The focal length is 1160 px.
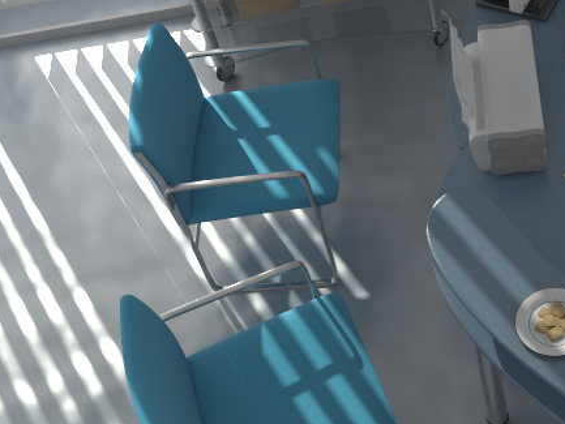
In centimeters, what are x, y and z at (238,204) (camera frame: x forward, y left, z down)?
(338, 12, -2)

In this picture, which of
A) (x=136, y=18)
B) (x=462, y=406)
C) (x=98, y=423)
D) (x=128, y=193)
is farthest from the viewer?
(x=136, y=18)

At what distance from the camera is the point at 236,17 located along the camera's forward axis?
4.02 meters

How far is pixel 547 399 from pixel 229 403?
0.91 m

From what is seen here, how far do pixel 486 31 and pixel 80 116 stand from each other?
6.24 feet

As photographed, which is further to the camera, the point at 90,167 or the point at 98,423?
the point at 90,167

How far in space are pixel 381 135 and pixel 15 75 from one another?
4.88 feet

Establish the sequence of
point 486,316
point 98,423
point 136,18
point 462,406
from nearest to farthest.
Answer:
point 486,316, point 462,406, point 98,423, point 136,18

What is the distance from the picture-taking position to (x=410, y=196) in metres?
3.76

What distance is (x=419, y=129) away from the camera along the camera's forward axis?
12.9ft

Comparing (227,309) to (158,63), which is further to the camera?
(227,309)

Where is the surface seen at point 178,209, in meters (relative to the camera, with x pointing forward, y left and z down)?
(3.37, 0.29, -0.01)

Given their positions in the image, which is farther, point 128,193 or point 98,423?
point 128,193

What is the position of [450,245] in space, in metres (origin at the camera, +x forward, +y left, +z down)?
(2.51, -0.37, 0.07)

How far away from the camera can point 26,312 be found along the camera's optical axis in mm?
3822

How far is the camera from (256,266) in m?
3.73

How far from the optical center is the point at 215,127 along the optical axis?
3.59m

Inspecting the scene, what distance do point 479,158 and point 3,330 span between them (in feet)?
5.79

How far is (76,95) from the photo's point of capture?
4384 millimetres

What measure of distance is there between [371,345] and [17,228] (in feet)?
4.36

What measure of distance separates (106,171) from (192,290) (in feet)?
2.09

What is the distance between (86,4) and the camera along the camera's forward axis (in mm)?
4697

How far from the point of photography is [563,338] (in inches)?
90.9
